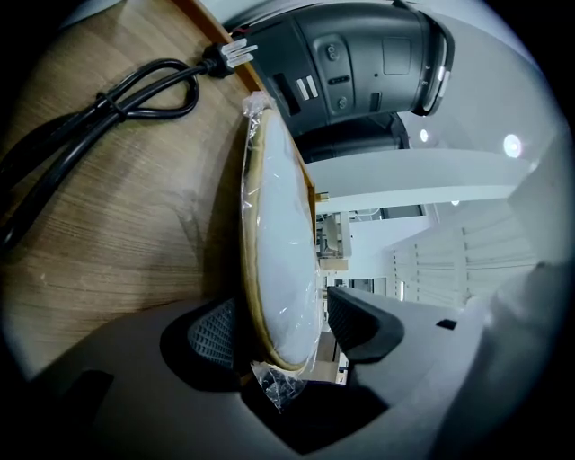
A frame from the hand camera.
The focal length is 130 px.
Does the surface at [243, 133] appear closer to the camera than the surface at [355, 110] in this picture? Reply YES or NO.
YES.
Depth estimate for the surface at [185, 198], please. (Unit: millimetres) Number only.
69
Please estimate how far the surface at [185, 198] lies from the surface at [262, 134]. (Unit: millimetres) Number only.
77
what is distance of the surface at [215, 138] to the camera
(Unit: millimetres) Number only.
86
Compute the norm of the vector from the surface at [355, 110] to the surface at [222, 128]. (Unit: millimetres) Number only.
729
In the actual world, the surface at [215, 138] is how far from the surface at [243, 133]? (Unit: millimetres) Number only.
39
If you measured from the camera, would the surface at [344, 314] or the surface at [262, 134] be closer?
surface at [344, 314]
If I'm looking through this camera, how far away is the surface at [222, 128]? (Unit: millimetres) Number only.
91
